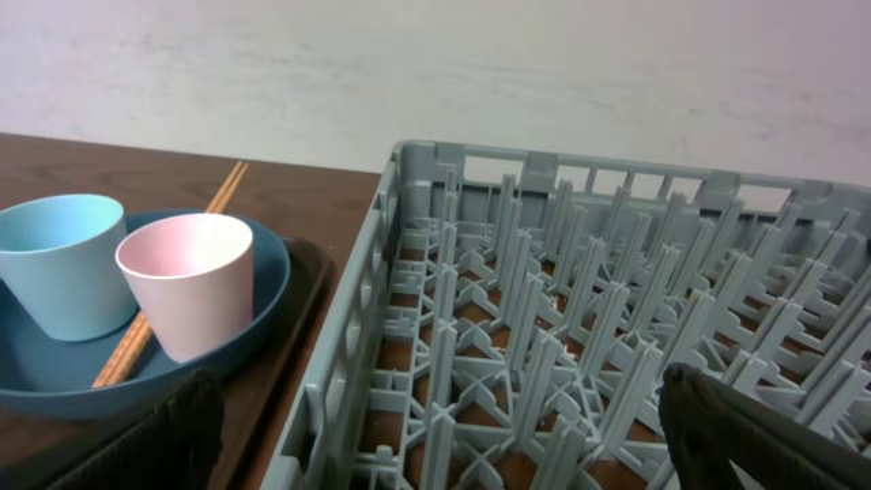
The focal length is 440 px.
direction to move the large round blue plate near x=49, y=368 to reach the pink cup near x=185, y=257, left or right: right
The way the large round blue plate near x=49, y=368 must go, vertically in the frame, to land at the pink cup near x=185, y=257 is up.
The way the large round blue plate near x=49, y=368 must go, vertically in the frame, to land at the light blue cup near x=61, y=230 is up.
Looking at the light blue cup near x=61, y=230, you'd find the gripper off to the right in this shot.
